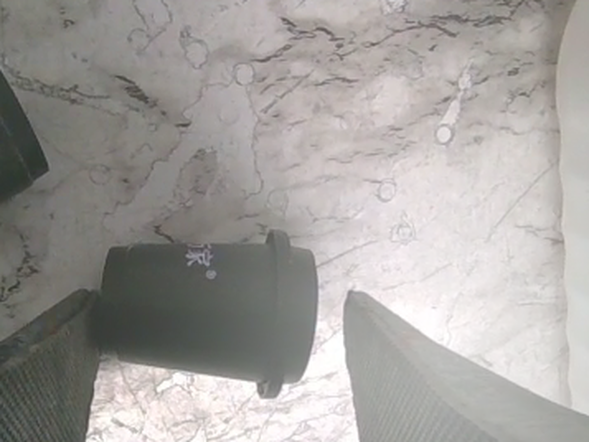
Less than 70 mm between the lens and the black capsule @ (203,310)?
no
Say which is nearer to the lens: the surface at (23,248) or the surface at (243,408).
the surface at (23,248)
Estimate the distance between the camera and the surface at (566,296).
185 mm
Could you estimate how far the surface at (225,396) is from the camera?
165 mm
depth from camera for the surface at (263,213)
157 mm
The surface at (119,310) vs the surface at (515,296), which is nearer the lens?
the surface at (119,310)
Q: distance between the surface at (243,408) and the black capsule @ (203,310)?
49 mm
